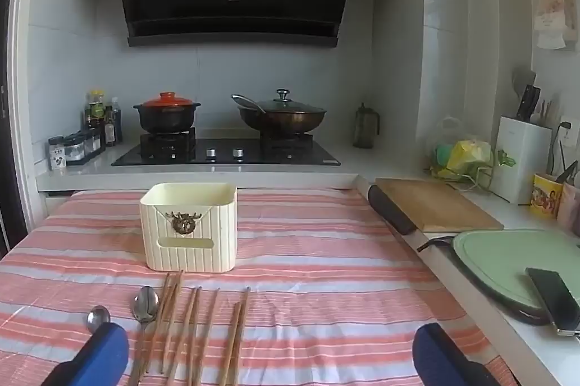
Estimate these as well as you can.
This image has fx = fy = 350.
**Which edge of the photo, left or right, is the cream utensil holder at 189,222 farther from? Return JSON.**
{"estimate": "right"}

**Explaining to a person looking back at the camera: is the metal spoon at 99,313 on their right or left relative to the chopstick at 211,313? Return JSON.**
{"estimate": "right"}

**After releasing the metal spoon at 99,313, which way in the camera image should the wrist move to get to the chopstick at 211,313, left or right? Return JSON.**
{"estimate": "right"}

**With columns numbered from the left edge, is the column shift that would bring the large spoon at 145,303 to the centre positive or negative? Return JSON.**
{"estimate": "positive"}

